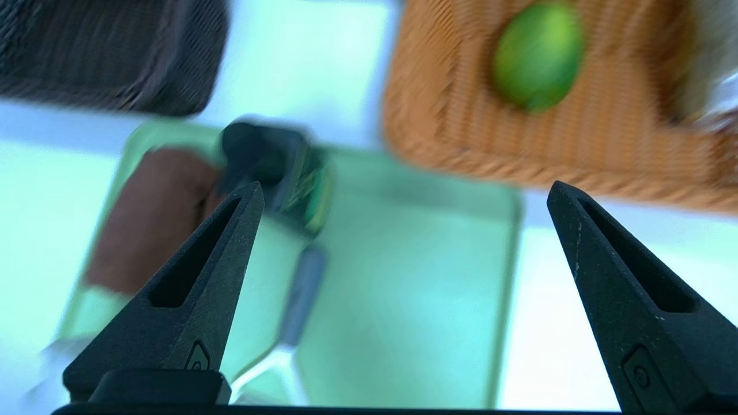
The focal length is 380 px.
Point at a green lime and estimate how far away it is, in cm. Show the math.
Position in the image: (537, 59)
Opposite edges: (500, 38), (578, 69)
Apparent span = √((578 − 500)² + (69 − 38)²) = 84 px
Real span ≈ 6.3 cm
Distance = focal length × real span / apparent span = 380 × 6.3 / 84 = 28.5 cm
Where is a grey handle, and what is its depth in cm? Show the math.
Position in the image: (311, 263)
Opposite edges: (286, 344), (317, 246)
Apparent span = √((317 − 286)² + (344 − 246)²) = 103 px
Real span ≈ 8.2 cm
Distance = focal length × real span / apparent span = 380 × 8.2 / 103 = 30.3 cm
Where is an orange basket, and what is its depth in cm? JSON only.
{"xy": [603, 143], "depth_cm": 31.1}
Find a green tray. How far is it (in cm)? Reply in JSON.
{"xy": [400, 347], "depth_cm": 30.4}
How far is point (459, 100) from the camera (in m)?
0.337
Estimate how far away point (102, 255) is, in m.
0.278
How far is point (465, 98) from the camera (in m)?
0.337
